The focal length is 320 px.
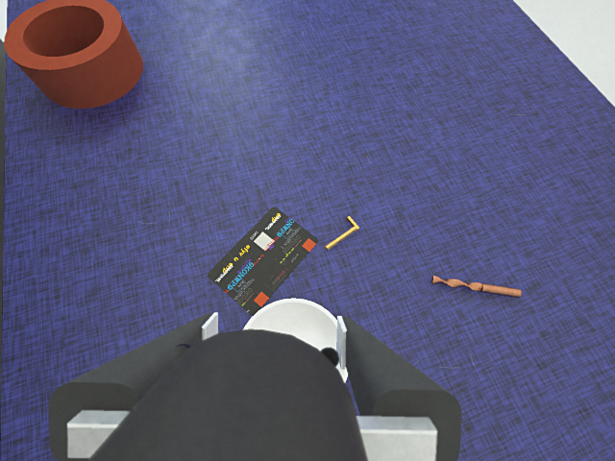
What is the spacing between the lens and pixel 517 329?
0.841 ft

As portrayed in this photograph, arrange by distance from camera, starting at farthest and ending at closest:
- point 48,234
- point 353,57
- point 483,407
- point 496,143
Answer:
1. point 353,57
2. point 496,143
3. point 48,234
4. point 483,407

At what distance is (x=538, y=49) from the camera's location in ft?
1.272

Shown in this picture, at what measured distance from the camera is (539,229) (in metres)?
0.292

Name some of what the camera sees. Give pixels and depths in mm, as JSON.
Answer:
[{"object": "hex key", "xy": [344, 234], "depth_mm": 282}, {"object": "card", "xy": [262, 259], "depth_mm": 275}]

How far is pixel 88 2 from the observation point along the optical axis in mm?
333

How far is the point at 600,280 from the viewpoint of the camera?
0.274m

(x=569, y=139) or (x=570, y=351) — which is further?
(x=569, y=139)

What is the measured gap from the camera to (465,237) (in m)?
0.287

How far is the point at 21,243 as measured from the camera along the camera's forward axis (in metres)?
0.277

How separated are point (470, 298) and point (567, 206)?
140 mm

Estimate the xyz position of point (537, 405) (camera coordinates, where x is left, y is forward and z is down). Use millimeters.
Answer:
(-170, 235, 129)

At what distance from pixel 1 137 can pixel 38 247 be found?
1.953 ft

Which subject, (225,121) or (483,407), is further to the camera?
(225,121)

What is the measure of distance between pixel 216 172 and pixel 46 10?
248 mm

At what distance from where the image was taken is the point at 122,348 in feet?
0.805

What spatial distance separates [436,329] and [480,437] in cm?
7.6

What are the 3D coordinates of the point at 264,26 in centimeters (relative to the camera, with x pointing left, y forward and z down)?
(5.3, 39.5, -25.3)
